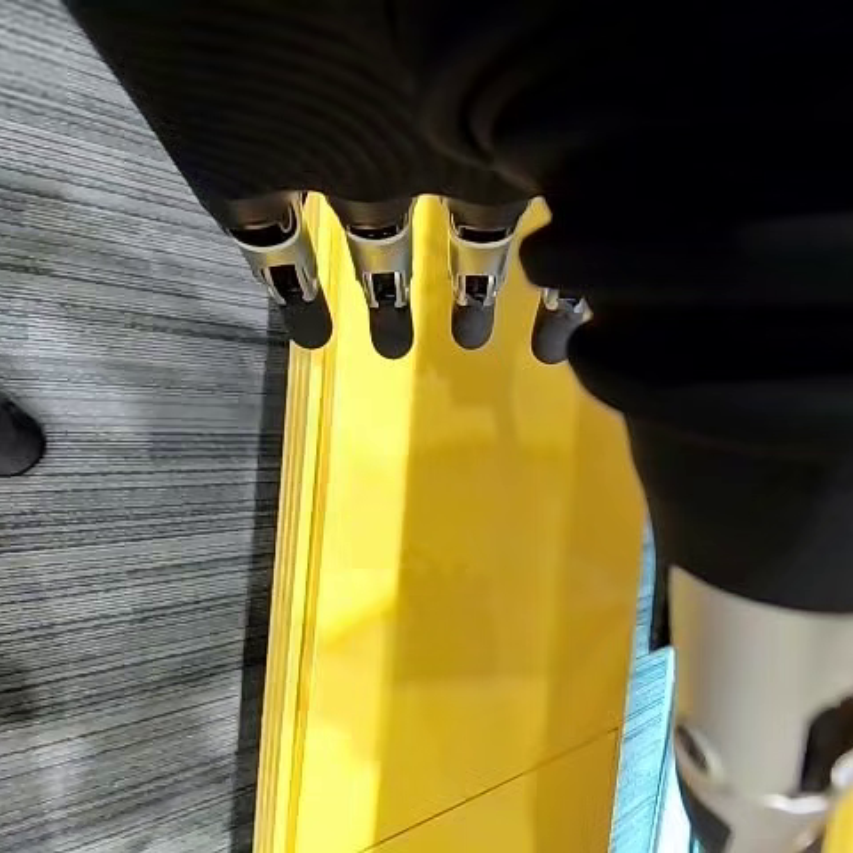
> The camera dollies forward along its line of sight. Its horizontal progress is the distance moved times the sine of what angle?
37°
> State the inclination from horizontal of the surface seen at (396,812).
0°
